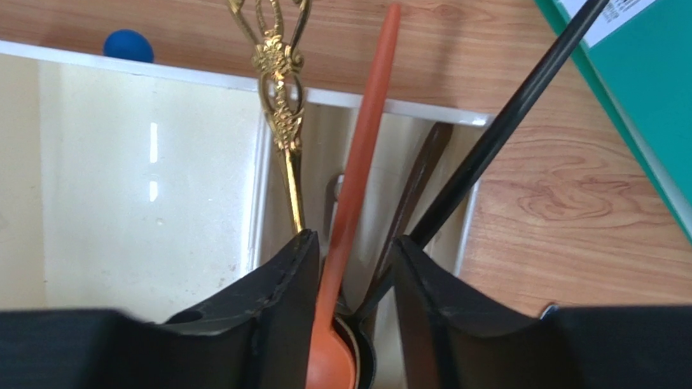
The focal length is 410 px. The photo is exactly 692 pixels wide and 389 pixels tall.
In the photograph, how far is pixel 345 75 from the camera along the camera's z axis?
203mm

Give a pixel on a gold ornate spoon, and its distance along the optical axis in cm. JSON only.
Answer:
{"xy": [281, 94], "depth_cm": 12.9}

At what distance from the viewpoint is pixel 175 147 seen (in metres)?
0.219

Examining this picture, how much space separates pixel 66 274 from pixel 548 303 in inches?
10.81

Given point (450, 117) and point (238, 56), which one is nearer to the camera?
point (450, 117)

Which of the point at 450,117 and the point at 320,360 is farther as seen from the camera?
the point at 320,360

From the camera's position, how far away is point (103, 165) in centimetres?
22.6

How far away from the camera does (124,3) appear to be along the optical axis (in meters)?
0.208

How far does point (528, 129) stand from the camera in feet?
0.648

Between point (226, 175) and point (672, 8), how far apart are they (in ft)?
0.707

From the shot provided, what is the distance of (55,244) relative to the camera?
0.239 meters

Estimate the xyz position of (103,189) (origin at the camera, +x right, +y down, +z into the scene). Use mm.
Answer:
(-134, -3, 229)

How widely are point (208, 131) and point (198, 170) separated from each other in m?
0.022

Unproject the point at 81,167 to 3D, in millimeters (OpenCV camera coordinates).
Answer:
(-146, -15, 228)

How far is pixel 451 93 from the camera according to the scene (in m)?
0.198

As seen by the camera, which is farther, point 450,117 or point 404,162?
point 404,162

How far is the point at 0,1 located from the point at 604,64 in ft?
0.970

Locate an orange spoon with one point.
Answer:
(361,180)

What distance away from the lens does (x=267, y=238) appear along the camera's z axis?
0.223 metres
